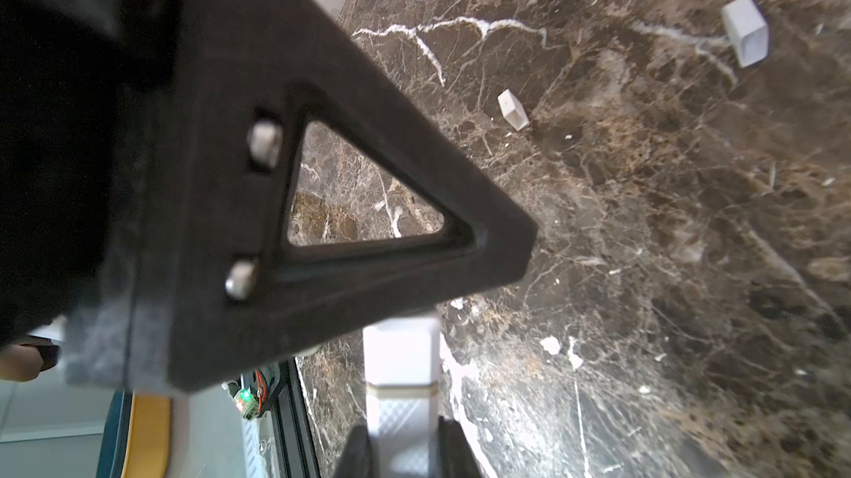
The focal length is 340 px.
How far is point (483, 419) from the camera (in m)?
0.187
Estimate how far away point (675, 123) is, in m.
0.151
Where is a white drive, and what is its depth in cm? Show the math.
Position in the image: (403, 417)
Endpoints: (366, 410), (437, 407)
Apparent size = sqrt((437 - 366)^2 + (410 - 407)^2) = 71 px
Real size: about 1.8 cm
Depth = focal length * real size / apparent size = 340 * 1.8 / 71 = 8.6 cm
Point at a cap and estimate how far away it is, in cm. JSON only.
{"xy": [403, 353], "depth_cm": 8.1}
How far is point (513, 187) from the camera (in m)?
0.206
